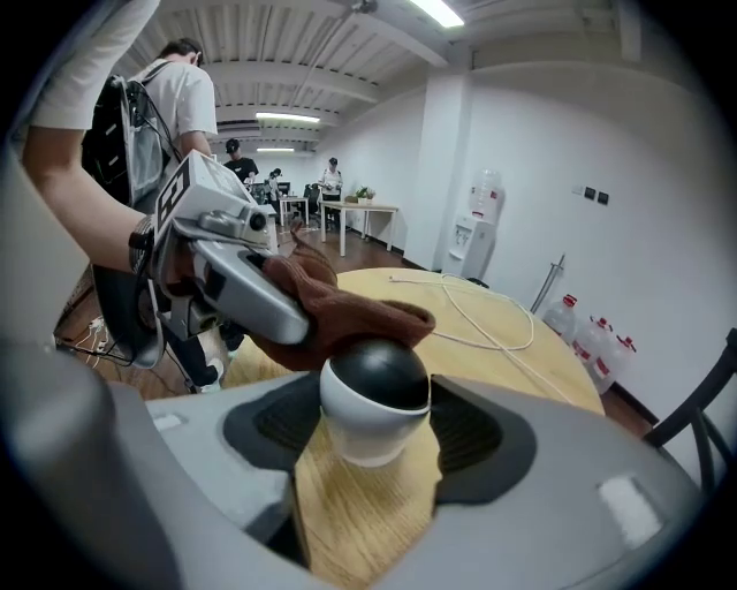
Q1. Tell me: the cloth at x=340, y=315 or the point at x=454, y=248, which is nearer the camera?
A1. the cloth at x=340, y=315

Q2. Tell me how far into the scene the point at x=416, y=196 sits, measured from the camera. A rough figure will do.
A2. 197 centimetres

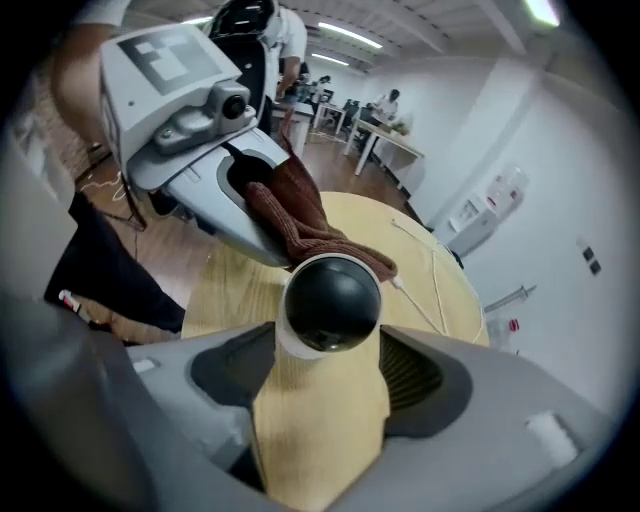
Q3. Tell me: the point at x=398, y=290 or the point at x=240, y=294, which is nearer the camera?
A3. the point at x=240, y=294

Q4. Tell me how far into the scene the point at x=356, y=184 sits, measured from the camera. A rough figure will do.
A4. 208 centimetres

